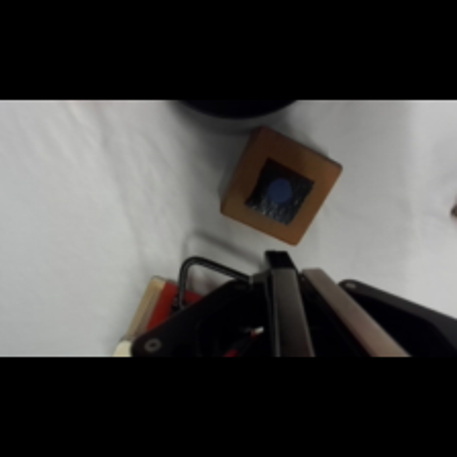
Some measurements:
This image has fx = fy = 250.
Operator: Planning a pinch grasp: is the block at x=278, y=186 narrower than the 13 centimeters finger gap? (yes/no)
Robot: yes
